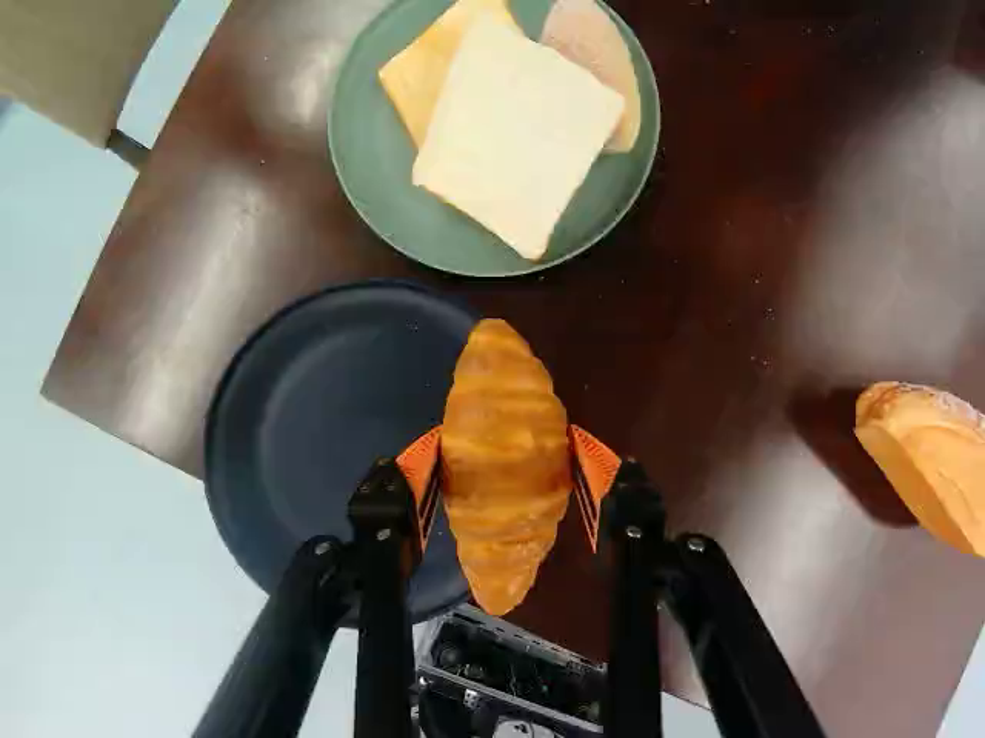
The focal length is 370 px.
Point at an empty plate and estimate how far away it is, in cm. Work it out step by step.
Pixel: (308, 446)
Edge pixels: (223, 538), (416, 286)
Apparent size = √((416 - 223)² + (538 - 286)²) = 317 px
True size ≈ 23.5 cm
Depth = focal length × true size / apparent size = 370 × 23.5 / 317 = 27.4 cm
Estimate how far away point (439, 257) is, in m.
0.282
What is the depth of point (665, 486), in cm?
28.3
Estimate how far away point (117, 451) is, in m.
1.036
